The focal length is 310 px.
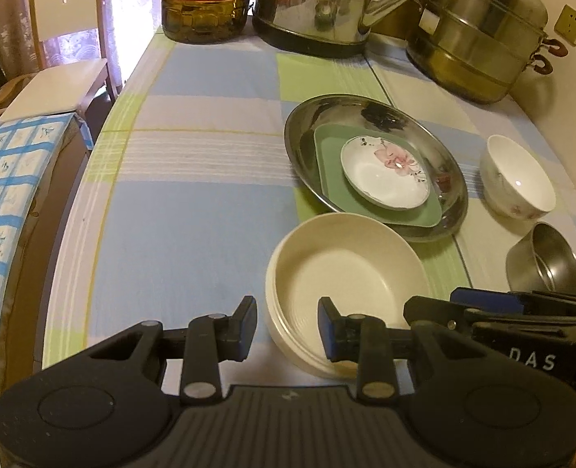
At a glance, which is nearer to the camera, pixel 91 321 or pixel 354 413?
pixel 354 413

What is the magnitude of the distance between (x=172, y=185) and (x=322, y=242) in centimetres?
15.4

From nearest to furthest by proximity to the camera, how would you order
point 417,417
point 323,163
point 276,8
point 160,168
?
point 417,417, point 160,168, point 323,163, point 276,8

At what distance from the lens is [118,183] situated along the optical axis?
0.261 metres

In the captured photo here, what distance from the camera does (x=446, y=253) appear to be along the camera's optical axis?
0.290m

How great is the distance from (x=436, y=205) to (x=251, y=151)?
0.689ft

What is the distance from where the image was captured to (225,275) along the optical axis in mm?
236

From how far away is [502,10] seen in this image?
31.4cm

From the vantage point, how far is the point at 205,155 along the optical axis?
0.298m

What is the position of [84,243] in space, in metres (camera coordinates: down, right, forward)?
(0.009, -0.177, 0.223)

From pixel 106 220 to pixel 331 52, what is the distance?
443mm

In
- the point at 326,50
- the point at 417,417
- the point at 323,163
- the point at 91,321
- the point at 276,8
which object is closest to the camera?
the point at 417,417

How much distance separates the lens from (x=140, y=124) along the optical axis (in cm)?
30.8

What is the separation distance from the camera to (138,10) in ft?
3.362

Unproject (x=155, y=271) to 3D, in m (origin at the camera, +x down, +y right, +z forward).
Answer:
(0.030, -0.106, 0.226)

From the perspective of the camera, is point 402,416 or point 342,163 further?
point 342,163

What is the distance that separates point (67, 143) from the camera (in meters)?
0.695

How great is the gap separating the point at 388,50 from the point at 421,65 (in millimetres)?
84

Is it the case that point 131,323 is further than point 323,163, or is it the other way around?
point 323,163

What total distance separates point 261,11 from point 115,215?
42.3 cm

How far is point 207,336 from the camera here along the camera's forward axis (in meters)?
0.087

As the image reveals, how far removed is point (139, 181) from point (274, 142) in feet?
0.493

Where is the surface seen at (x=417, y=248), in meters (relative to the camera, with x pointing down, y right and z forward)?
(0.015, 0.129, 0.286)
